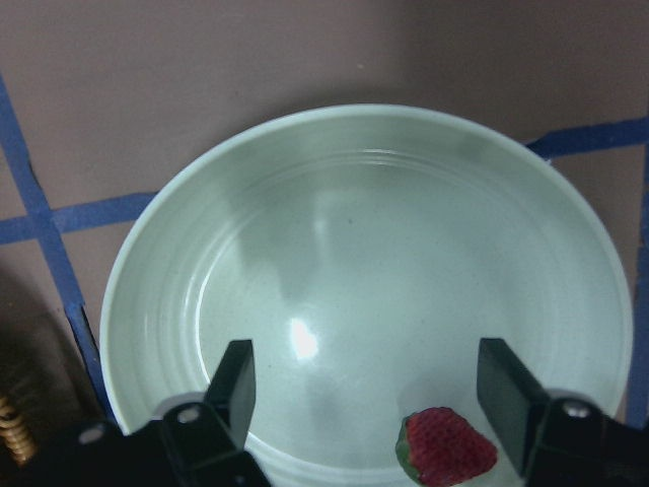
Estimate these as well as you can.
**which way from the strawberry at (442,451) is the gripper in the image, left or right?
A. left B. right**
A. left

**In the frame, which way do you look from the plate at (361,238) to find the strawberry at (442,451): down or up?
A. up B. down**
B. down

